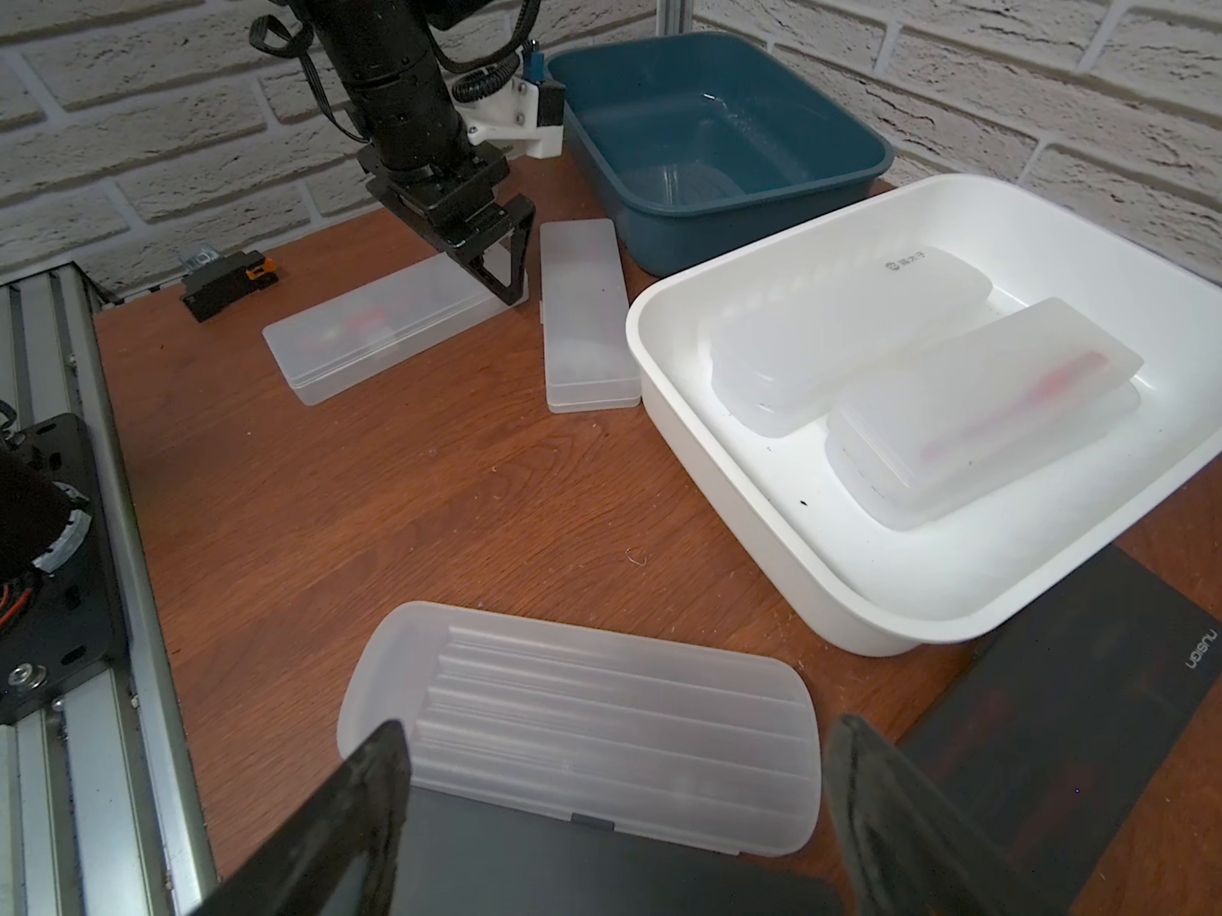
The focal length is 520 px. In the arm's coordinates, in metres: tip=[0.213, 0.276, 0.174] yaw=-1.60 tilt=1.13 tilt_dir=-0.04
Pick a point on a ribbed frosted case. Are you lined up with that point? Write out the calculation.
Ribbed frosted case: pixel (581, 719)
Spot straight below the gripper: (618, 826)
Gap right in the image: about -0.018 m
Gap up in the image: about 0.039 m
Image right, in the arm's axes = (cos(yaw), sin(yaw)) = (cos(-1.60), sin(-1.60)) = (-0.029, -1.000)
Image up, in the arm's axes = (-sin(yaw), cos(yaw)) = (1.000, -0.029)
Move = gap right * image right + gap up * image up = -0.018 * (-0.029, -1.000) + 0.039 * (1.000, -0.029) = (0.040, 0.017) m
New position = tip + move = (0.213, 0.276) + (0.040, 0.017) = (0.253, 0.293) m
Distance to move = sqrt(0.040^2 + 0.017^2) = 0.043 m
Lined up (within 0.02 m)? 0.043 >= 0.02, so no
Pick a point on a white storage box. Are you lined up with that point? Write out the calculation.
White storage box: pixel (751, 495)
Spot straight below the gripper: (618, 826)
Gap right in the image: about 0.061 m
Gap up in the image: about 0.119 m
Image right, in the arm's axes = (cos(yaw), sin(yaw)) = (cos(-1.60), sin(-1.60)) = (-0.029, -1.000)
Image up, in the arm's axes = (-sin(yaw), cos(yaw)) = (1.000, -0.029)
Move = gap right * image right + gap up * image up = 0.061 * (-0.029, -1.000) + 0.119 * (1.000, -0.029) = (0.117, -0.064) m
New position = tip + move = (0.213, 0.276) + (0.117, -0.064) = (0.330, 0.212) m
Distance to move = sqrt(0.117^2 + (-0.064)^2) = 0.133 m
Lined up (within 0.02 m)? 0.133 >= 0.02, so no
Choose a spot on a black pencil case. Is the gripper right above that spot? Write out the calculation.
Black pencil case: pixel (591, 871)
Spot straight below the gripper: (618, 826)
Gap right in the image: about -0.010 m
Gap up in the image: about -0.013 m
Image right, in the arm's axes = (cos(yaw), sin(yaw)) = (cos(-1.60), sin(-1.60)) = (-0.029, -1.000)
Image up, in the arm's axes = (-sin(yaw), cos(yaw)) = (1.000, -0.029)
Move = gap right * image right + gap up * image up = -0.010 * (-0.029, -1.000) + (-0.013) * (1.000, -0.029) = (-0.013, 0.010) m
New position = tip + move = (0.213, 0.276) + (-0.013, 0.010) = (0.200, 0.286) m
Distance to move = sqrt((-0.013)^2 + 0.010^2) = 0.016 m
Lined up (within 0.02 m)? 0.016 < 0.02, so yes
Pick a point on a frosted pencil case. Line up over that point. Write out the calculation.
Frosted pencil case: pixel (383, 332)
Spot straight below the gripper: (618, 826)
Gap right in the image: about -0.184 m
Gap up in the image: about 0.291 m
Image right, in the arm's axes = (cos(yaw), sin(yaw)) = (cos(-1.60), sin(-1.60)) = (-0.029, -1.000)
Image up, in the arm's axes = (-sin(yaw), cos(yaw)) = (1.000, -0.029)
Move = gap right * image right + gap up * image up = -0.184 * (-0.029, -1.000) + 0.291 * (1.000, -0.029) = (0.296, 0.176) m
New position = tip + move = (0.213, 0.276) + (0.296, 0.176) = (0.509, 0.452) m
Distance to move = sqrt(0.296^2 + 0.176^2) = 0.344 m
Lined up before the move (within 0.02 m)? 0.344 >= 0.02, so no
